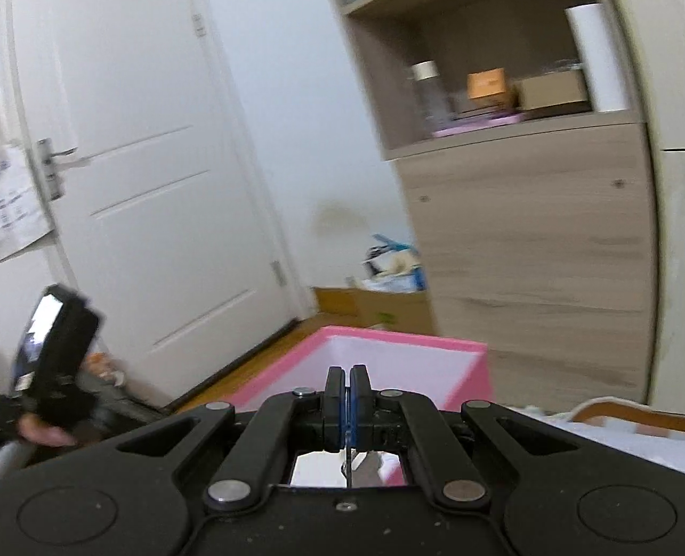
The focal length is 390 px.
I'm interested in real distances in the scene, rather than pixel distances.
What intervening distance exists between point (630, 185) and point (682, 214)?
88 mm

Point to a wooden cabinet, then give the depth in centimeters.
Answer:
(528,237), 59.1 centimeters

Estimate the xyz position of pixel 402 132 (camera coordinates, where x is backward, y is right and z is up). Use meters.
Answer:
(-0.758, 0.119, 0.293)

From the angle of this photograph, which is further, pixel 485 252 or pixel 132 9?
pixel 132 9

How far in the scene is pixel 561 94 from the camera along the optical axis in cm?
55.1

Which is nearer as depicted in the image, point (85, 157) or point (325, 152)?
point (85, 157)

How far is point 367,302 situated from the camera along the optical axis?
1110mm

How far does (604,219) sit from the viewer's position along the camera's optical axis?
48.4 cm

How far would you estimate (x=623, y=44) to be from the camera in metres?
0.38

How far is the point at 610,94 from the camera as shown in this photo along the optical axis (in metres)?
0.46

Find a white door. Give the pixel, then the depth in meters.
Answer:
[138,157], 1.170 meters

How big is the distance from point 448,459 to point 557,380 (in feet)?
2.35

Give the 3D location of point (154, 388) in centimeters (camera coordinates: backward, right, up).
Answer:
(-121.6, -64.3, -37.5)

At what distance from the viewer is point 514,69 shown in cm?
70.6

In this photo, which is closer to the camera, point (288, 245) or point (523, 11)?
point (523, 11)

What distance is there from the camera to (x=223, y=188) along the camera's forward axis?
1.42 m

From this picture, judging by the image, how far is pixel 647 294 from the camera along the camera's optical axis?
470 millimetres

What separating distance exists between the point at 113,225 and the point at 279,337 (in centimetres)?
78.9

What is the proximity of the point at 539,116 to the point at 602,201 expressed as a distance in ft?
0.70
